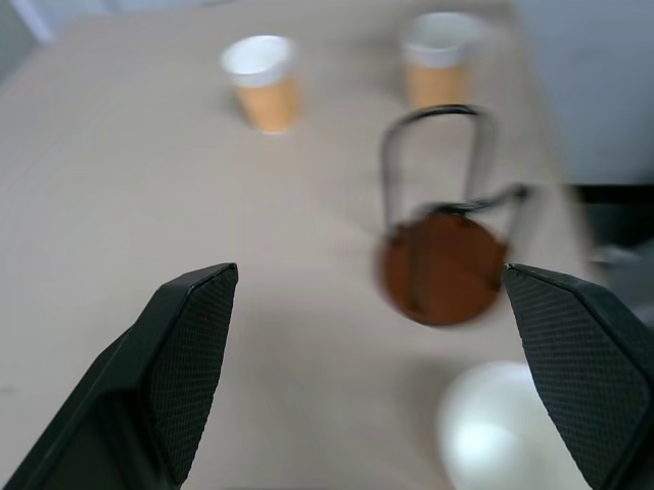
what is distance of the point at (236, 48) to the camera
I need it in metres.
It's roughly 0.421 metres from the lens.
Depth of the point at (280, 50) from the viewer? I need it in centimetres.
About 41.7 centimetres.
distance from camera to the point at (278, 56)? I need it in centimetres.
41.9 centimetres, roughly.
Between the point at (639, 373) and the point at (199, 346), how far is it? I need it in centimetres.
Best guess: 7.3 centimetres.
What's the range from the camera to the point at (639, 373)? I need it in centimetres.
Around 6.1 centimetres.
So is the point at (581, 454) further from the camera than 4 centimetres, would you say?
Yes
